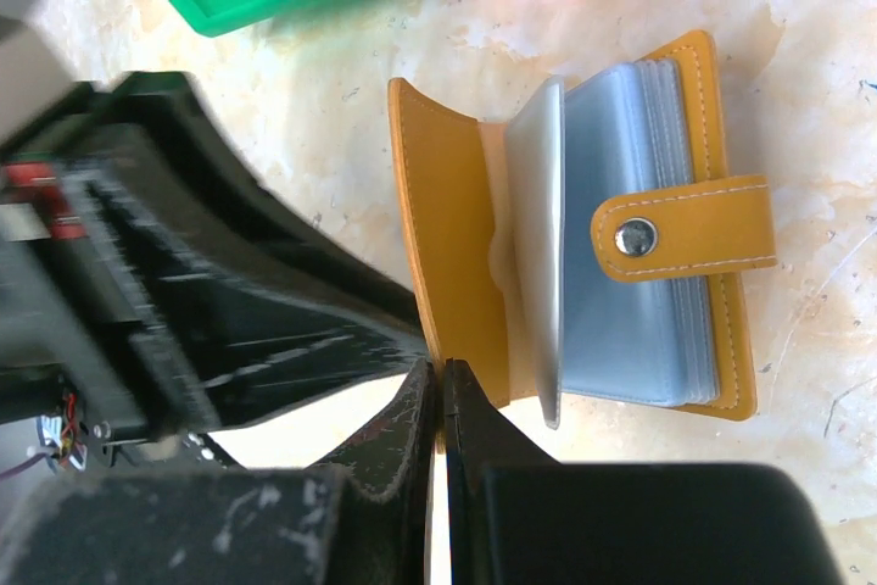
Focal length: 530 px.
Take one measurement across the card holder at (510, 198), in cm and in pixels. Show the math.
True span ≈ 9.1 cm
Edges: (411, 273), (770, 217)
Span in pixels = √((770 - 411)² + (273 - 217)²) = 363 px
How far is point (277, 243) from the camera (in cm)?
17.7
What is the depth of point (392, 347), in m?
0.184
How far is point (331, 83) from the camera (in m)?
0.253
